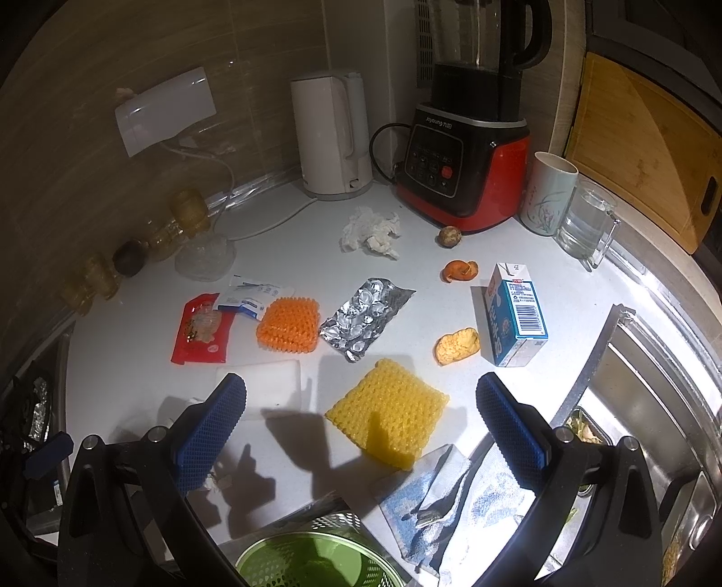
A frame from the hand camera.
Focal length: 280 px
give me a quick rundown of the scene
It's a cluttered white kitchen counter with a kettle and a blender at the back and a metal sink on the right. Scattered across the middle are crumpled foil, a red packet, orange and yellow netted foam pieces, a carton and some scraps. A green basket and a blue and white cloth sit at the front, between two dark gripper fingers.

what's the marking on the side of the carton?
a barcode

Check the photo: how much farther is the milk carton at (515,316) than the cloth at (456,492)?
6.1 centimetres.

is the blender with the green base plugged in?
The blender's base is red and black, not green, and I can't see whether it's plugged in.

